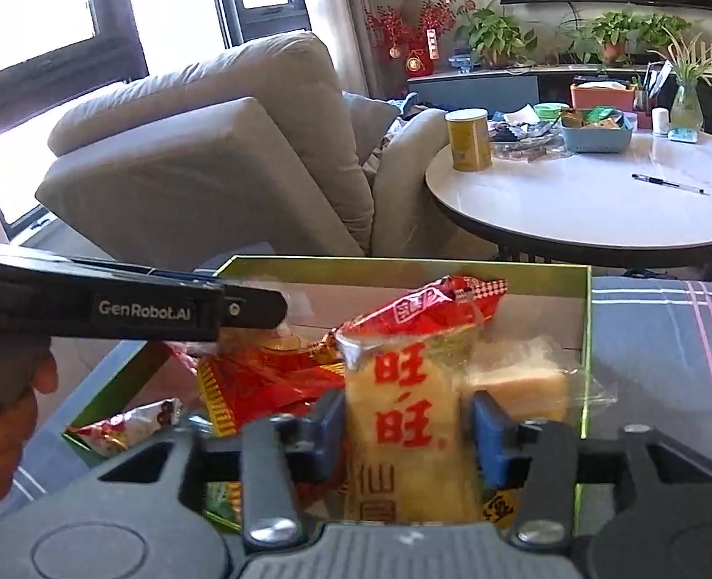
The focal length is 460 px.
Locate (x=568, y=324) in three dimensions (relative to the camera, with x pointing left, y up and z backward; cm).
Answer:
(-13.7, -2.3, -27.3)

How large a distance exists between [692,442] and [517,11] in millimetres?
2431

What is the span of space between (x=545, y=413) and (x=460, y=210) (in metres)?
0.615

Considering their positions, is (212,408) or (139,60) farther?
(139,60)

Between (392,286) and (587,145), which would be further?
(587,145)

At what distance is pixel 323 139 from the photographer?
62.5 centimetres

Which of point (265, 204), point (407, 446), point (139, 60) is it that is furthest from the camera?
point (139, 60)

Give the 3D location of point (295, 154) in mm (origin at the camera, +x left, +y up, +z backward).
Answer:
(85, 181, -596)

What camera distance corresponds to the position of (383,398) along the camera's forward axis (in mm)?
133

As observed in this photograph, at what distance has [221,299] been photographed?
155mm

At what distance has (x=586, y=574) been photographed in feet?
0.144

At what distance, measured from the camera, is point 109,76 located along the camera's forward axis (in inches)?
46.56

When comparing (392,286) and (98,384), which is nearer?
(392,286)

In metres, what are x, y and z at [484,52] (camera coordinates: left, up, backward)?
(-0.620, 1.205, -2.029)

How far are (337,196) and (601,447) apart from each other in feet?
2.142

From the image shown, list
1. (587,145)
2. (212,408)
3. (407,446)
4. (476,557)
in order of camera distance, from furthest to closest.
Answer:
(587,145) → (212,408) → (407,446) → (476,557)

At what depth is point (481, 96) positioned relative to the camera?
2108 millimetres

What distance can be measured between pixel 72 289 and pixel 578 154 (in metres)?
0.975

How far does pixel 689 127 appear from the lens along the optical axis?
838 millimetres

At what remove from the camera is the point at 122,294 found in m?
0.124

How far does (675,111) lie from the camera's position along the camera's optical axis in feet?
2.817

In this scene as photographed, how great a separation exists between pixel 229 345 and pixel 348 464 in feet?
0.332

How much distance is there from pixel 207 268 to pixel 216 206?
12.1 centimetres
